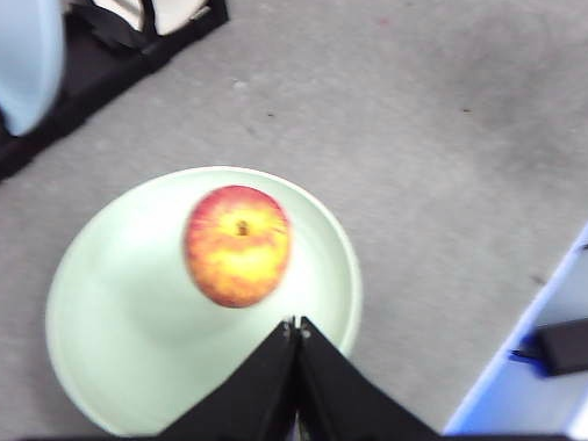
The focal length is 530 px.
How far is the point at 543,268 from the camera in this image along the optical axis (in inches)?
14.51

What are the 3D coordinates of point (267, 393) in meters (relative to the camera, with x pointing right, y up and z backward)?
(-0.005, -0.030, -0.091)

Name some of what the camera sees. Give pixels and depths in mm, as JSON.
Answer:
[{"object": "plate", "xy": [114, 320], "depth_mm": 356}, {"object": "apple", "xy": [238, 245], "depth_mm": 312}]

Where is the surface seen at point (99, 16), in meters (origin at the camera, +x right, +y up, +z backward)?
(-0.181, 0.190, -0.498)

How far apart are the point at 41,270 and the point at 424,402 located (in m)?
0.283

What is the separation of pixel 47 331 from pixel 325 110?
27.9 cm

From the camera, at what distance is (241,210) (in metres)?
0.322

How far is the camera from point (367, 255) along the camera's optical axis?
382 millimetres

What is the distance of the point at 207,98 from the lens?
0.476 metres

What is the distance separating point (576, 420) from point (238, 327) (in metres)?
0.216

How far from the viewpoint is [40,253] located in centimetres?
39.7

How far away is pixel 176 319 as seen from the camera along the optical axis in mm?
361

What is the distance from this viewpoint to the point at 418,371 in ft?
1.095

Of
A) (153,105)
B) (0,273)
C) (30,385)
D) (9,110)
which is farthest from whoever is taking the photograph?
(153,105)

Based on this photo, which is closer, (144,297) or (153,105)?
(144,297)

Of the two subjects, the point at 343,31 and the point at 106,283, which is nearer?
the point at 106,283

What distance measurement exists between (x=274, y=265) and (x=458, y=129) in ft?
0.715

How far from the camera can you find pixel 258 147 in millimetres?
442
